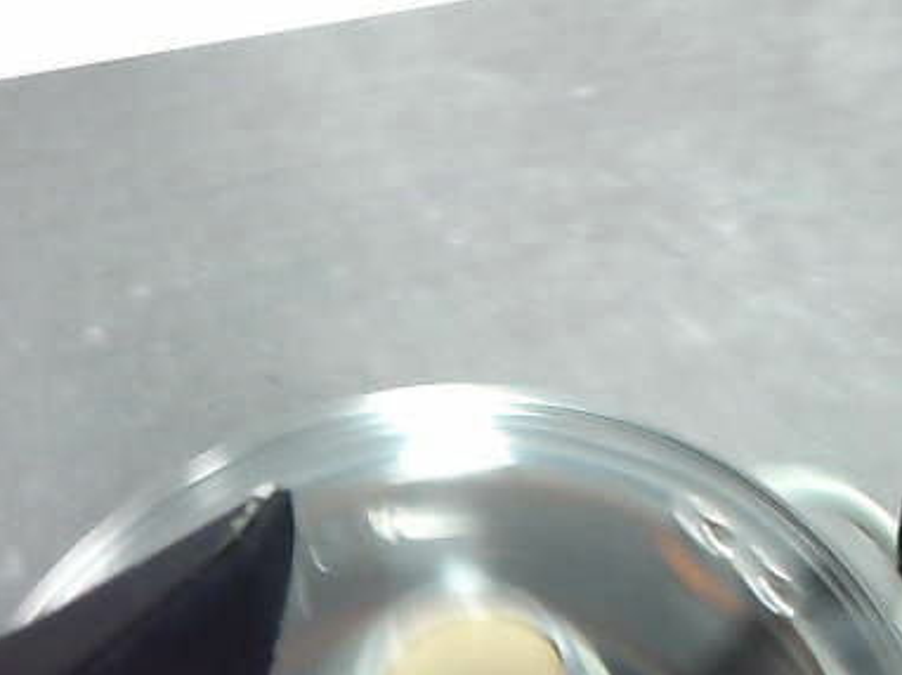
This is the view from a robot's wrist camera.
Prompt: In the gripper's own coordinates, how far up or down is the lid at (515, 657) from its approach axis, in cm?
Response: down 7

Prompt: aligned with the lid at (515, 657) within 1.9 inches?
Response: No.

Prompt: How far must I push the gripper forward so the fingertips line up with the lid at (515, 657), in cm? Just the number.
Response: 6

